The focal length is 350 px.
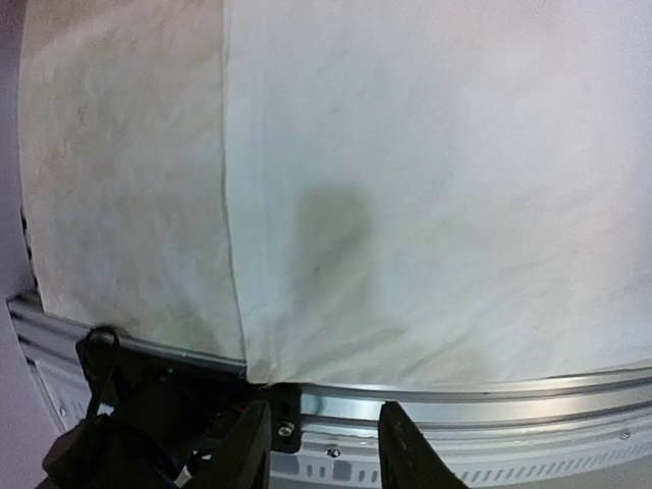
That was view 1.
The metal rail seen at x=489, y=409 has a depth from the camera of eight inches.
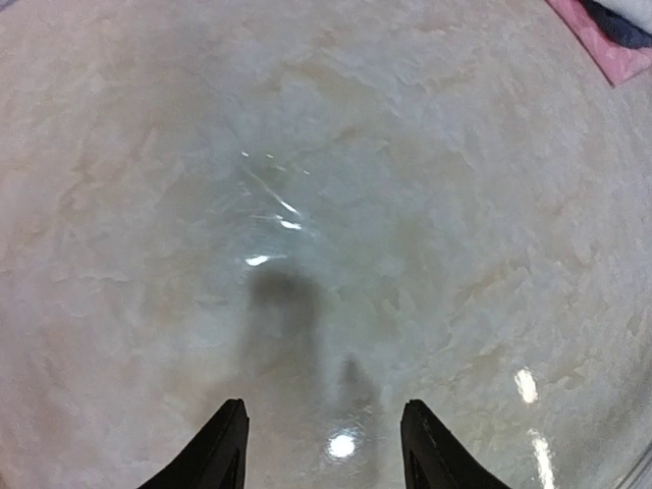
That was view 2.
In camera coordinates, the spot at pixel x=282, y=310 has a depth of eight inches.
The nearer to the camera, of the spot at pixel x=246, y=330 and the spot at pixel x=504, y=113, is the spot at pixel x=246, y=330.
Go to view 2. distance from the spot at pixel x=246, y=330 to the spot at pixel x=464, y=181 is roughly seven inches
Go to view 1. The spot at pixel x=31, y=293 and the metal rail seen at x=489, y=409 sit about sixteen inches from each other.
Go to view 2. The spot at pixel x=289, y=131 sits eight inches from the camera.
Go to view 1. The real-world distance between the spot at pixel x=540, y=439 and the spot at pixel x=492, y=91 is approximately ten inches.
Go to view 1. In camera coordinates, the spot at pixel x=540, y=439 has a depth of eight inches.
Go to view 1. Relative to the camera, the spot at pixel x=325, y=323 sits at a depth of eight inches.
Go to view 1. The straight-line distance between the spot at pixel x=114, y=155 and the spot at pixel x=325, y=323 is seven inches.
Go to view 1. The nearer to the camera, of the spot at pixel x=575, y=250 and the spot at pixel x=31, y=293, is the spot at pixel x=575, y=250.
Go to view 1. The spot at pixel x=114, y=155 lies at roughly eight inches from the camera.
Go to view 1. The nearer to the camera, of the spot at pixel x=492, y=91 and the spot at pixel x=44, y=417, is the spot at pixel x=492, y=91.
